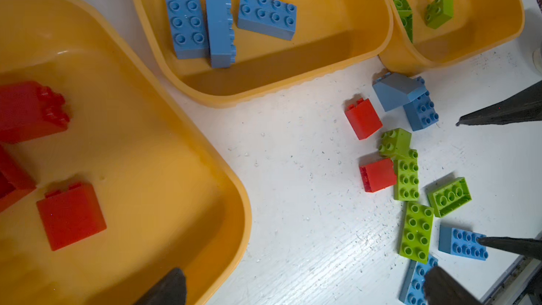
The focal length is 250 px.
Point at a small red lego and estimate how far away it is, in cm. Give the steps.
Location: (361, 115)
Endpoints: (351, 124), (375, 111)
Span in the image = sqrt((375 - 351)^2 + (124 - 111)^2) = 27 px
Real span ≈ 3.6 cm
Depth = focal length * real span / span in the image = 250 * 3.6 / 27 = 33.3 cm
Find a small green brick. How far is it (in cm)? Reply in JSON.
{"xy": [439, 10], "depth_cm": 35.6}
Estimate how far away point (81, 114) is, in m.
0.220
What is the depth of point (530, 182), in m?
0.416
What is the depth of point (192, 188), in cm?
24.1
